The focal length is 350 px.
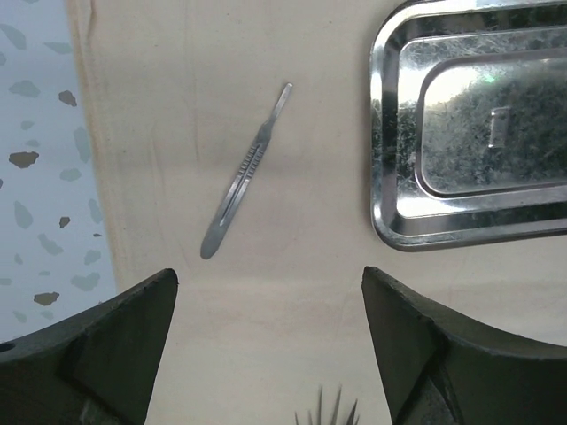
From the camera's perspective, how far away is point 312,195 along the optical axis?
0.243 meters

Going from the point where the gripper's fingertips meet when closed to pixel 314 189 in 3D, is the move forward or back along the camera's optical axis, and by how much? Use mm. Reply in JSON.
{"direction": "forward", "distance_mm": 93}

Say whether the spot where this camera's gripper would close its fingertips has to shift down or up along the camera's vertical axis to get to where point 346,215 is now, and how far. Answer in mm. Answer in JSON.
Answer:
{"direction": "up", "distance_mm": 24}

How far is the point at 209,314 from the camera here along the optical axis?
0.888 feet

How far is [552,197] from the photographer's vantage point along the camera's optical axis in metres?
0.253

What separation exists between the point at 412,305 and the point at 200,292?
19.8cm

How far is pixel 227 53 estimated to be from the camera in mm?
209

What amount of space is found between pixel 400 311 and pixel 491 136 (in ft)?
0.620

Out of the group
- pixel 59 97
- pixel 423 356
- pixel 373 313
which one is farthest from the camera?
pixel 59 97

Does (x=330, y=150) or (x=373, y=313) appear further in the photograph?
(x=330, y=150)

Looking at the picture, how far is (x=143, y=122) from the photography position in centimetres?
22.0

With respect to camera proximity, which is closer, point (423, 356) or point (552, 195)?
point (423, 356)

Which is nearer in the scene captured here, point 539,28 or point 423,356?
point 423,356

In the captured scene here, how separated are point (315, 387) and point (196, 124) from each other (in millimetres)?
240

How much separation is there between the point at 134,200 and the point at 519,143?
0.271 metres

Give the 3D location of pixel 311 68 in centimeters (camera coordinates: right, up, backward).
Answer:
(1.4, 9.2, -21.5)

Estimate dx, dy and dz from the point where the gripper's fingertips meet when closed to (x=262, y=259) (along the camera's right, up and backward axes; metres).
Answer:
(-0.012, -0.009, -0.109)

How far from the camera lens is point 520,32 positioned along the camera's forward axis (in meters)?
0.215

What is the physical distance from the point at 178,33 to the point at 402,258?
217 millimetres

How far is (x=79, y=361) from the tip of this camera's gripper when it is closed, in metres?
0.082

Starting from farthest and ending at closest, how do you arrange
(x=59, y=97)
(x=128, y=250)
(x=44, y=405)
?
(x=128, y=250)
(x=59, y=97)
(x=44, y=405)

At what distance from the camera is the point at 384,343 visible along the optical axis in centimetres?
11.8

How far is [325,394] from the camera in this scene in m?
0.306

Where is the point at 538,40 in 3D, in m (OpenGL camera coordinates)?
(0.158, 0.111, -0.217)

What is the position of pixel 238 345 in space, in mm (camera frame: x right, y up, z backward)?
(-41, -107, -282)

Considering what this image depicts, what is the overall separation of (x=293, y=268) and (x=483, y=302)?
16.2cm

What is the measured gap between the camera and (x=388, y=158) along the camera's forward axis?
0.235 m
